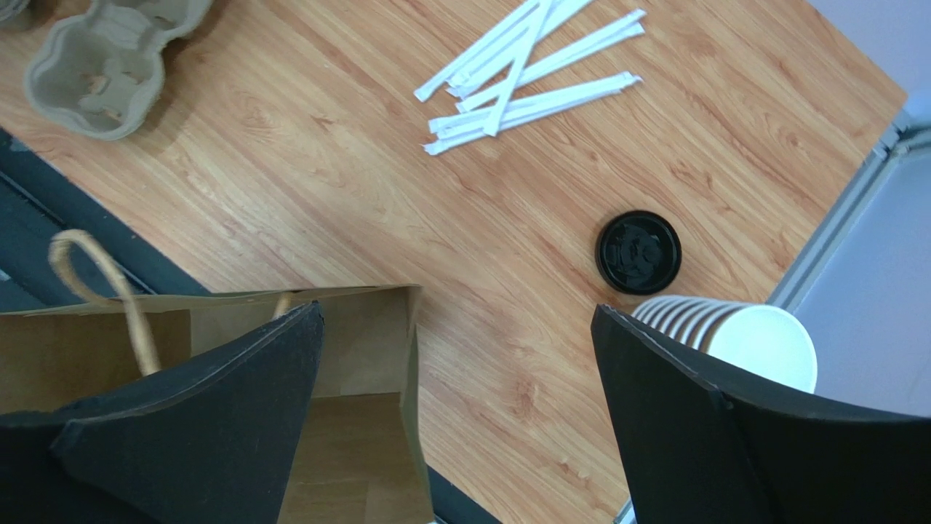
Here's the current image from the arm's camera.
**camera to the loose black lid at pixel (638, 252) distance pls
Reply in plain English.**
50.6 cm from the camera.

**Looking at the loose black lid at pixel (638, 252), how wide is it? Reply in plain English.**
Roughly 9.3 cm.

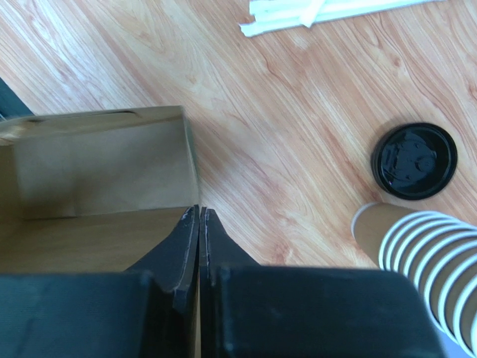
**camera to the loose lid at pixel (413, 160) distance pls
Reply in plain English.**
38.0 cm from the camera.

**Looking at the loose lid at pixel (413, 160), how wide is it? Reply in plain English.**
Roughly 9.7 cm.

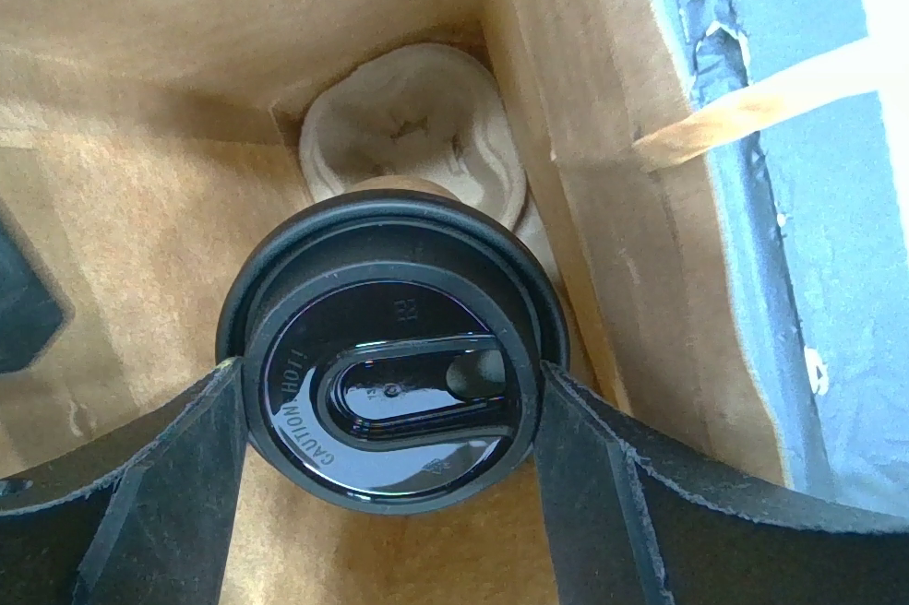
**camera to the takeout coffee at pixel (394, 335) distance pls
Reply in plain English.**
13.2 cm from the camera.

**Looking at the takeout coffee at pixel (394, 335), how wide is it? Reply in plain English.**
Roughly 7.6 cm.

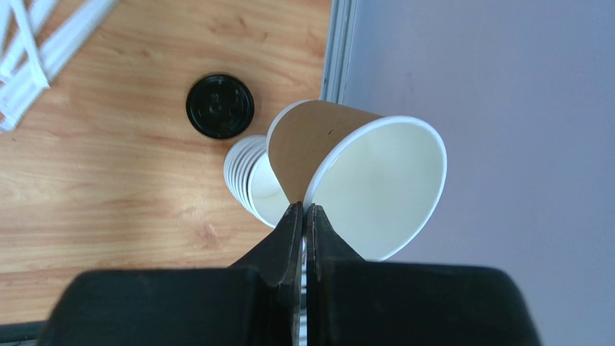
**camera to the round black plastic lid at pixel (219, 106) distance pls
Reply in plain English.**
43.4 cm from the camera.

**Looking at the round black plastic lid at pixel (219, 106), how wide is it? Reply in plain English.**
Roughly 9.1 cm.

